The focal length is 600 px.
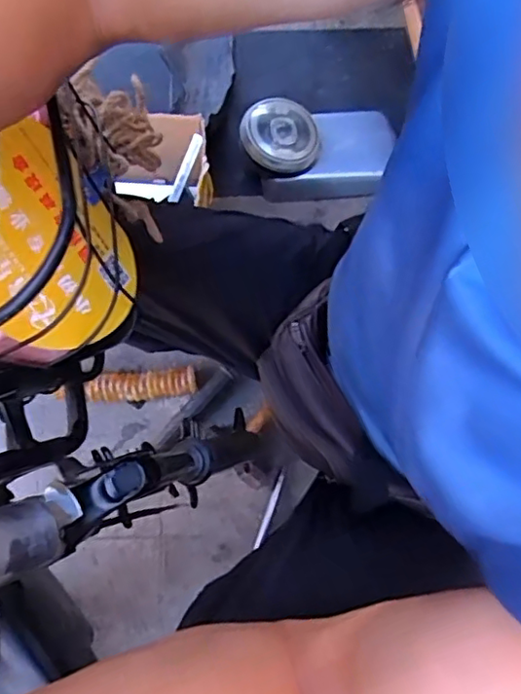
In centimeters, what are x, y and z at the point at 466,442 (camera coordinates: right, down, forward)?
(9.5, 4.4, 27.9)

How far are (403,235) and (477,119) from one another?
81 millimetres

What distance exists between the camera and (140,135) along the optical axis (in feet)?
1.831

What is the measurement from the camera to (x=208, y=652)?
0.337 meters

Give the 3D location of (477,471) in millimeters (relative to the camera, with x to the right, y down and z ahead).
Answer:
(98, 56, 276)

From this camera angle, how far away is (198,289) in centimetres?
61.3

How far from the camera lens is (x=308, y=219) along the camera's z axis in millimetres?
1133

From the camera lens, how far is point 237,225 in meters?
0.667

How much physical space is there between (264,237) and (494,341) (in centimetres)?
44.5

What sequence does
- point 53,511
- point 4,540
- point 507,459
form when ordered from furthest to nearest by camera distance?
point 53,511 > point 4,540 > point 507,459

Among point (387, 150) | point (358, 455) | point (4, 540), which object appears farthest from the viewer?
point (387, 150)

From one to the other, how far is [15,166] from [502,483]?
0.330 metres

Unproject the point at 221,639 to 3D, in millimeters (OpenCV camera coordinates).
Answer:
(-23, 168, 350)

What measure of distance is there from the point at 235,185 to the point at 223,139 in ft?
0.337

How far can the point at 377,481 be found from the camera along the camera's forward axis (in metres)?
0.531

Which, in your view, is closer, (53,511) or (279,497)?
(53,511)

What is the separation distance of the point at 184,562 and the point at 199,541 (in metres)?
0.037

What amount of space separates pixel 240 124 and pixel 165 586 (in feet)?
2.627

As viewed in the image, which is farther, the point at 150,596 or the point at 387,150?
the point at 387,150

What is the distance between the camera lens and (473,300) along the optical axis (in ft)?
0.805

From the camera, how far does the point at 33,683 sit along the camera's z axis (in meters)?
0.485

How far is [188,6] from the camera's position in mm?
262

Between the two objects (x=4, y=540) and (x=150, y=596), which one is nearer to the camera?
(x=4, y=540)
